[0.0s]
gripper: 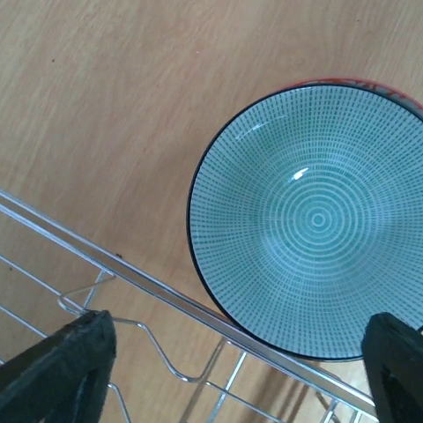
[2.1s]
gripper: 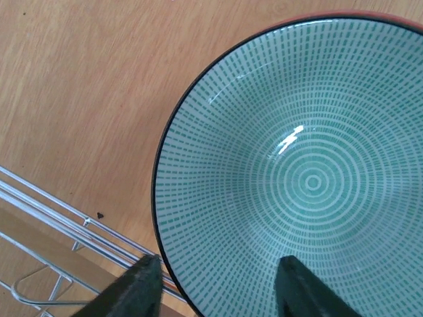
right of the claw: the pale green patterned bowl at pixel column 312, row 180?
yes
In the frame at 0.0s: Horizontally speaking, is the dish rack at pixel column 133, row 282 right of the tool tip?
no
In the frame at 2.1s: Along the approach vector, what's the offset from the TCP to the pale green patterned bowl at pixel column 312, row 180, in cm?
4.8 centimetres
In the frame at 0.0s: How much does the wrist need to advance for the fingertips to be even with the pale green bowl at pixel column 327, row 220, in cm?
8.9 centimetres
